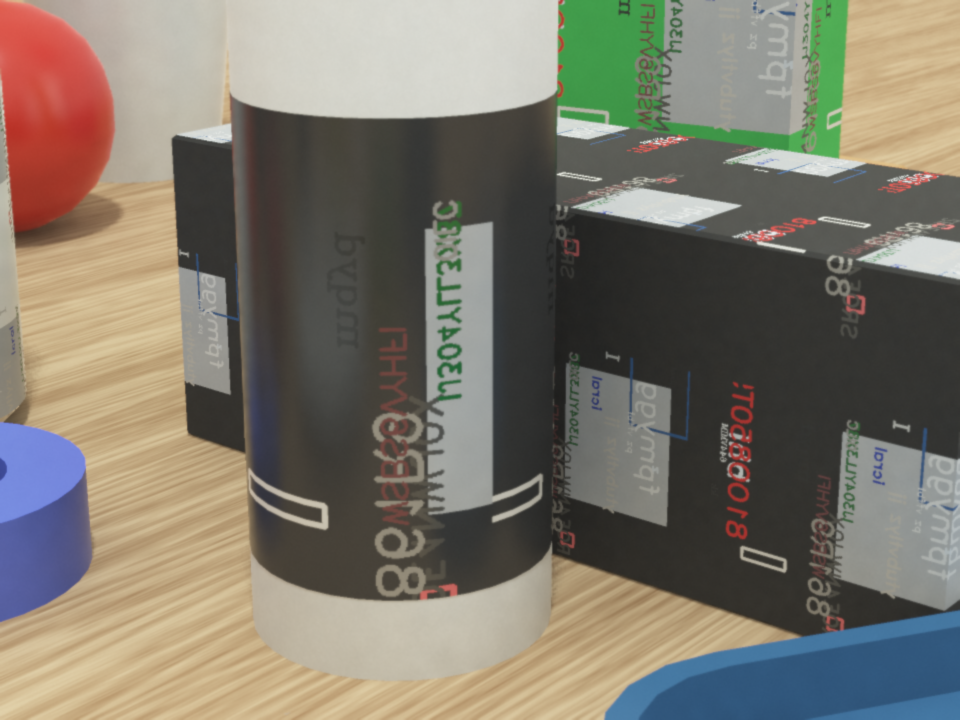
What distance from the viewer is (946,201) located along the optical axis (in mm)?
344

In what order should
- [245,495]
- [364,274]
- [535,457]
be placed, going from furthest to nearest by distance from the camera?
1. [245,495]
2. [535,457]
3. [364,274]

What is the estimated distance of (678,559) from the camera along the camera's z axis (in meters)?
0.34

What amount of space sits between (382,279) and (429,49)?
0.04 m

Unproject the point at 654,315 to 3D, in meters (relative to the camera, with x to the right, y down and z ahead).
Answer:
(0.031, -0.008, 0.333)

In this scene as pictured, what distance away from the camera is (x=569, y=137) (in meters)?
0.40

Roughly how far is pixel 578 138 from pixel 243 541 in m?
0.11

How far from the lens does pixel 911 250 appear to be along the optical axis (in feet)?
1.02

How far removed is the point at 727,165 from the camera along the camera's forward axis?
37.4 cm

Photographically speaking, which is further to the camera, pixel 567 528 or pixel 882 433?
pixel 567 528

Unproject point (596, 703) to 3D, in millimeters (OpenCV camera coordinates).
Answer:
(19, 57, 307)

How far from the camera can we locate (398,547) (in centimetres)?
30.7

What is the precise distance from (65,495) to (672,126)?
202 millimetres

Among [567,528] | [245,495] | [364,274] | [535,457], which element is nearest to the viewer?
[364,274]

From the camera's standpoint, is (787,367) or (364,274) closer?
(364,274)

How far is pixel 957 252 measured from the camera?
30.9 cm

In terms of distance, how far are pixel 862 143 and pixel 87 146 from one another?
1.054ft

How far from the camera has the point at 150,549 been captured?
366 millimetres

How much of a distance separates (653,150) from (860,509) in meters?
0.10

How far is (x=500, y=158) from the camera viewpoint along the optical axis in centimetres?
29.3

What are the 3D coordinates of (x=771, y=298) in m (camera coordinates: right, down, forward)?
(0.050, -0.011, 0.316)

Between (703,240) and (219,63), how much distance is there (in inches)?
15.72
